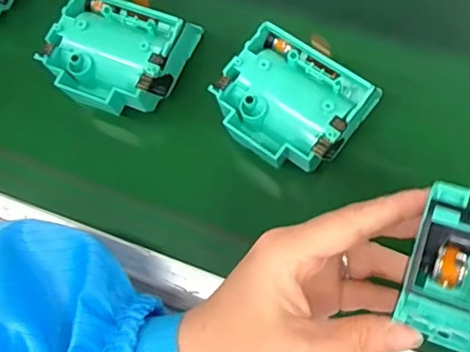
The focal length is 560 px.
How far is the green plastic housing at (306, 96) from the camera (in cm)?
31.5
